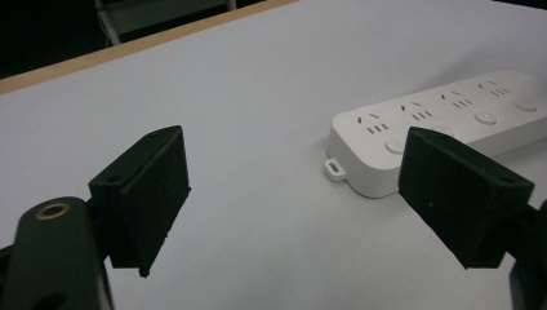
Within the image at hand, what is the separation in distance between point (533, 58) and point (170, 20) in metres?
1.43

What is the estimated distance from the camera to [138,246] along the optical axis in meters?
0.07

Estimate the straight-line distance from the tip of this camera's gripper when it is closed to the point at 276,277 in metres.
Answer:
0.10

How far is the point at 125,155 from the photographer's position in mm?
81

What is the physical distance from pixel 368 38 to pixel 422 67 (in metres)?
0.10

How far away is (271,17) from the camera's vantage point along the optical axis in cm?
49.2

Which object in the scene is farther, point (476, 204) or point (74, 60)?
point (74, 60)

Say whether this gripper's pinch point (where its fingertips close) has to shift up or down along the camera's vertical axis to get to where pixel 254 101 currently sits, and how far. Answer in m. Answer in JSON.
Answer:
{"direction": "up", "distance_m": 0.062}

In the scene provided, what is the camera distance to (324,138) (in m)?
0.26

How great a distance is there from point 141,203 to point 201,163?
0.578 ft

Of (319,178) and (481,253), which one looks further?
(319,178)

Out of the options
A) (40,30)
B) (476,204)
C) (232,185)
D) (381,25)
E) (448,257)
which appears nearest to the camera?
(476,204)

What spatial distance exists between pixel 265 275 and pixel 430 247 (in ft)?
0.36

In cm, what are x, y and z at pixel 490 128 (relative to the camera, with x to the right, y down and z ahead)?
(16.8, -2.1, 21.5)

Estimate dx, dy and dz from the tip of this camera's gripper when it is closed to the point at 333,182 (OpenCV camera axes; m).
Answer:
(0.038, 0.020, 0.114)

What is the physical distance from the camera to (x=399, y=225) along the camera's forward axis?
195 mm

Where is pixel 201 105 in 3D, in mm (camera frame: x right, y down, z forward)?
(-80, -55, 310)

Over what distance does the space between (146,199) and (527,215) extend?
0.321 ft

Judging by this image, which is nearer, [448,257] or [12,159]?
[448,257]

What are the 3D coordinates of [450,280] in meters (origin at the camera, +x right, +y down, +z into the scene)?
(0.107, 0.076, 0.167)

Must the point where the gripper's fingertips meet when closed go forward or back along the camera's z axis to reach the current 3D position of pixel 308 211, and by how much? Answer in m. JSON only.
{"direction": "forward", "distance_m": 0.096}

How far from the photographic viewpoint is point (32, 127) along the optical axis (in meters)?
0.30

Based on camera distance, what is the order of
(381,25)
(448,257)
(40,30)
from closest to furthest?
(448,257) < (381,25) < (40,30)

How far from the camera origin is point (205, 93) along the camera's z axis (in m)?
0.33

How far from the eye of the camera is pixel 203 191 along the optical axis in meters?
0.22

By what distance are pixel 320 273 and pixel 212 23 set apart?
449 millimetres

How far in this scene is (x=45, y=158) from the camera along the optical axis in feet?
0.86
